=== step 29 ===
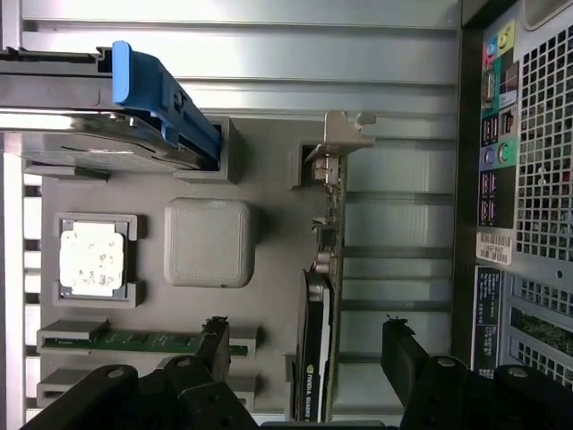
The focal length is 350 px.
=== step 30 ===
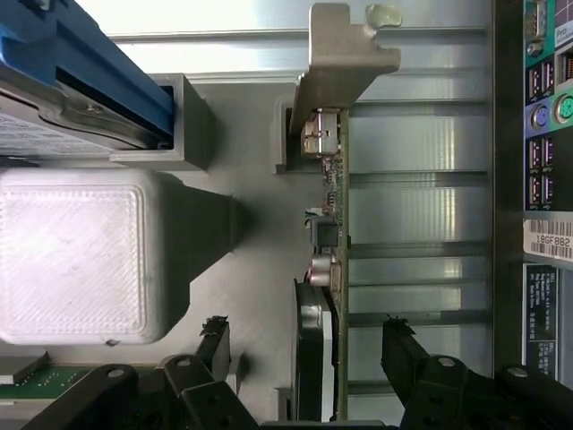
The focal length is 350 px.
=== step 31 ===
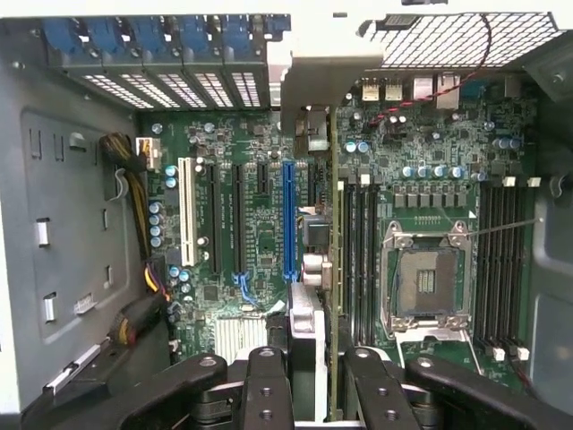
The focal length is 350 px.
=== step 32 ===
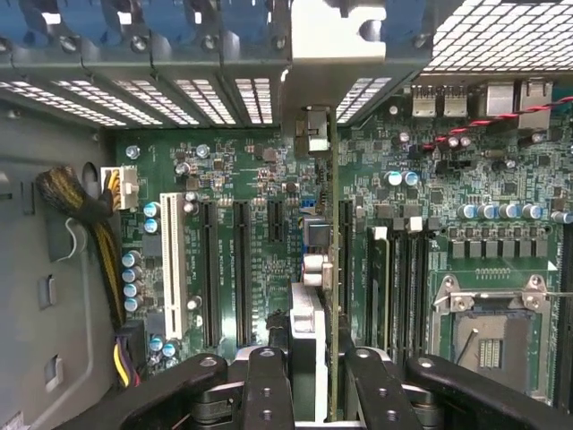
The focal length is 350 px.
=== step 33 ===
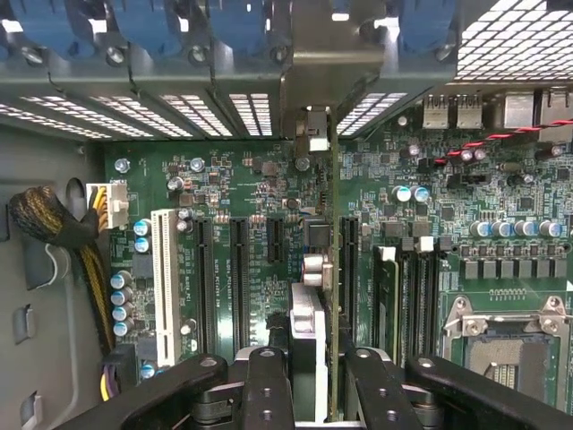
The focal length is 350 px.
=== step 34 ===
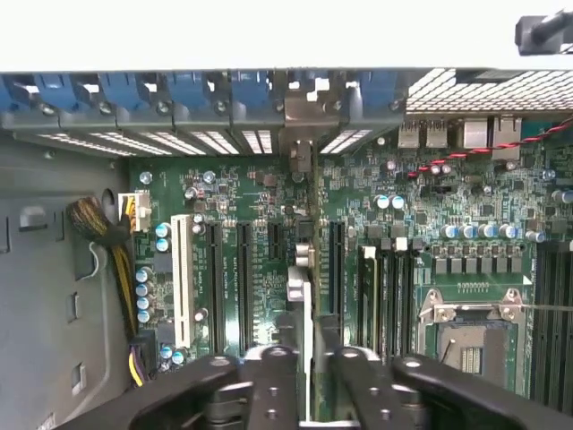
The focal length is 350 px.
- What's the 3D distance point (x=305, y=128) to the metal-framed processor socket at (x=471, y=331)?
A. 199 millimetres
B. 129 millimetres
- A
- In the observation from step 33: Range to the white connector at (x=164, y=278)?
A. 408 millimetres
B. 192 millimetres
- B
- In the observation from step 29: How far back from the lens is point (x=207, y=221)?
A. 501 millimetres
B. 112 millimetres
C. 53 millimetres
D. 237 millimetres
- B
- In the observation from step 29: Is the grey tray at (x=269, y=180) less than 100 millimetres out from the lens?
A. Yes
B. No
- B
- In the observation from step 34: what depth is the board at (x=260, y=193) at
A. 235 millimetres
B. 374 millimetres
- A
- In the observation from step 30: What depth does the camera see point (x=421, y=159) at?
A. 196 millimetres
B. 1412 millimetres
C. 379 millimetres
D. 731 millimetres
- A
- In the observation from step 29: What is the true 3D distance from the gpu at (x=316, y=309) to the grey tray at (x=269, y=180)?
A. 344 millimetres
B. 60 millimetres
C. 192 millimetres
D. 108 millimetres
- D
